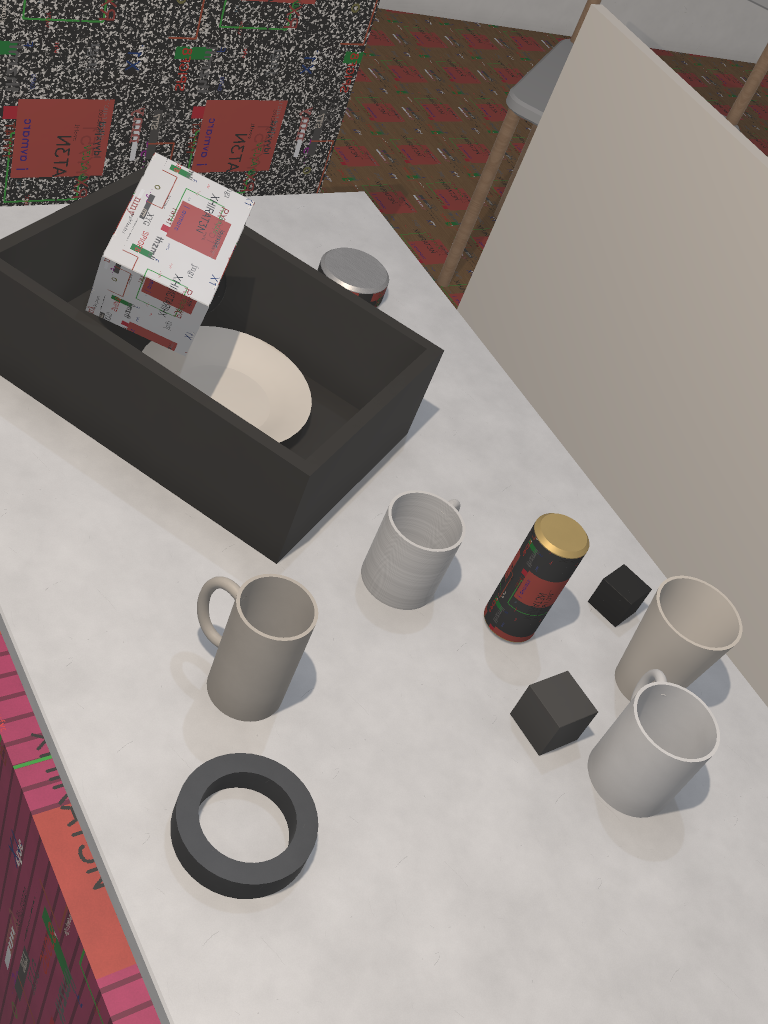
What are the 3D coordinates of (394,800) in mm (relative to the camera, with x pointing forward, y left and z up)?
(998, -9, -237)

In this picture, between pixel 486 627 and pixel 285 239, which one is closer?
pixel 486 627

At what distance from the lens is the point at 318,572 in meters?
1.142

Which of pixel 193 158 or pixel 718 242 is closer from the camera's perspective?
pixel 718 242

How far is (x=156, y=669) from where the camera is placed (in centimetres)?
101.3

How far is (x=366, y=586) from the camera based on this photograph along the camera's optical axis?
45.12 inches

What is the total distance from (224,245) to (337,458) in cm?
22.3

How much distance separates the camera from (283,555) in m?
1.137

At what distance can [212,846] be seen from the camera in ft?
2.935

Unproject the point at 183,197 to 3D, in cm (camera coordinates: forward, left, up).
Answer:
(112.0, 18.5, 29.0)

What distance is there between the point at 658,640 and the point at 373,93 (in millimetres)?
2463

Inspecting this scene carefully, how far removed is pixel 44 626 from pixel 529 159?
3.505ft

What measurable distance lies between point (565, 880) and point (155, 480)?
520 millimetres

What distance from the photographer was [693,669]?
1.093m

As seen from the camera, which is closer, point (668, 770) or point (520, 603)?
point (668, 770)

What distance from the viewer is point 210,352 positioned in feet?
4.226

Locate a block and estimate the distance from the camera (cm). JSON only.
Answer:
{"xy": [619, 595], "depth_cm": 119.4}

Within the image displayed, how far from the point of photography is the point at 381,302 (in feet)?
4.816
